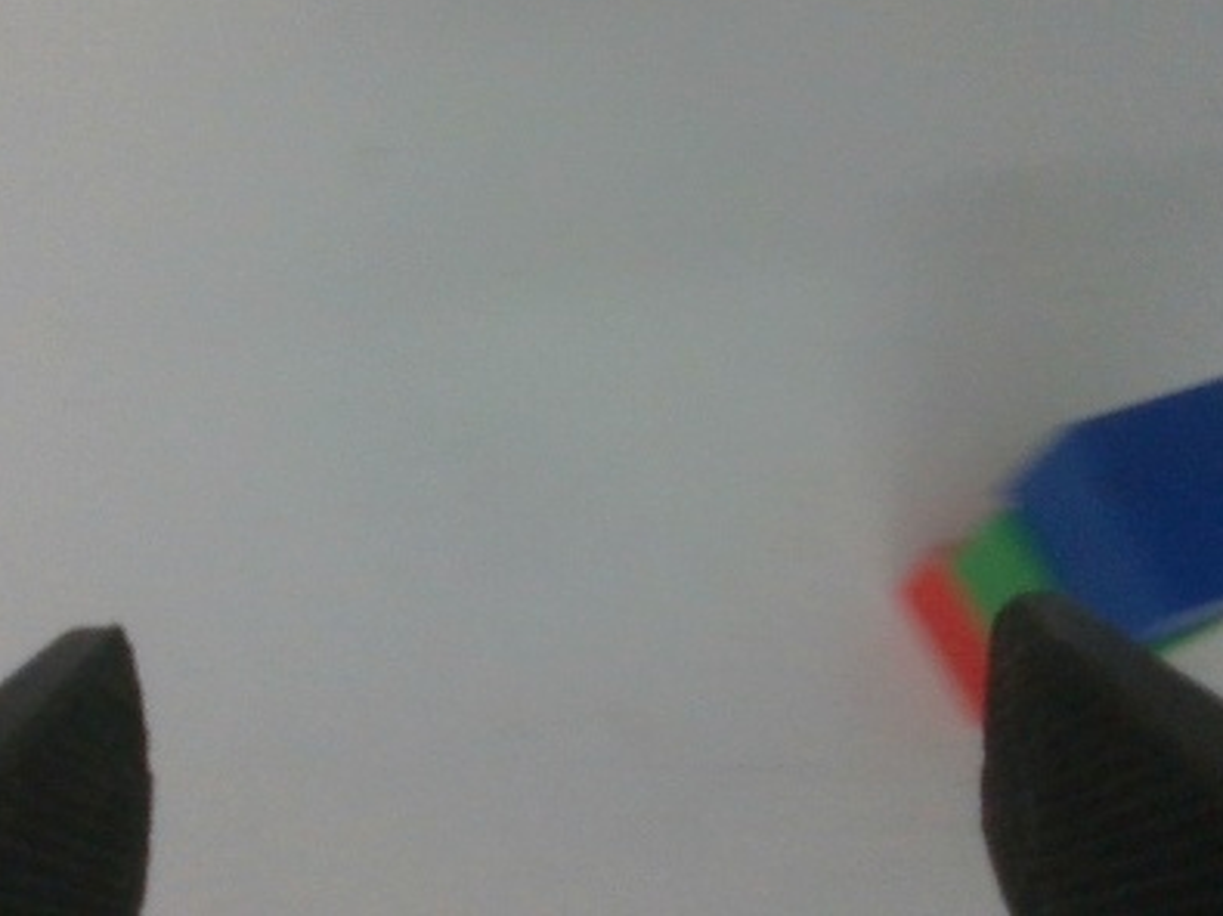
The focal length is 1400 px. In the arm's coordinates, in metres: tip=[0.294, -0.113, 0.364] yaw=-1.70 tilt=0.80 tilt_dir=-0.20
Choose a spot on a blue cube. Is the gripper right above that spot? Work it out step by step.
Blue cube: at (1165, 512)
Spot straight below the gripper: below the picture
Gap right in the picture ≈ 0.155 m
Gap up in the picture ≈ 0.081 m
Picture right, in the arm's axes = (cos(yaw), sin(yaw)) = (cos(-1.70), sin(-1.70)) = (-0.129, -0.992)
Picture up, in the arm's axes = (-sin(yaw), cos(yaw)) = (0.992, -0.129)
Move = gap right · picture right + gap up · picture up = 0.155 · (-0.129, -0.992) + 0.081 · (0.992, -0.129) = (0.060, -0.164) m
Target = tip + move = (0.294, -0.113) + (0.060, -0.164) = (0.354, -0.277) m
Length of the move = √(0.060² + (-0.164)²) = 0.175 m
Lined up (within 0.02 m)? 0.175 ≥ 0.02, so no
